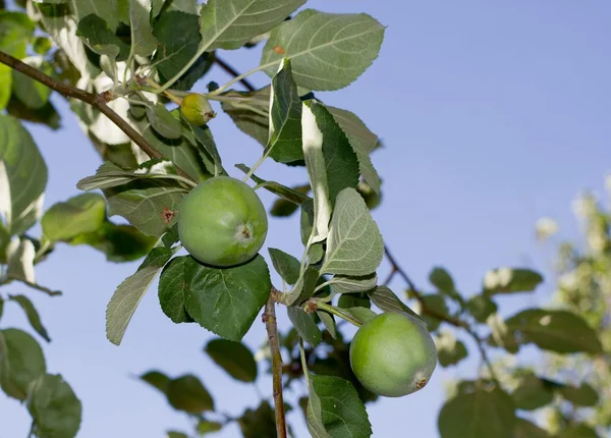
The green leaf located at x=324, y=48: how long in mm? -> 71
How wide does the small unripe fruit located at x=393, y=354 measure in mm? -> 43
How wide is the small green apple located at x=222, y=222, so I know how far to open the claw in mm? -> 43
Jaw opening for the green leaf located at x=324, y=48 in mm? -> 45
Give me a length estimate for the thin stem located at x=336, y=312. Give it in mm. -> 28
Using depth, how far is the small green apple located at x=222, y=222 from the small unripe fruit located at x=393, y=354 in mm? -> 106
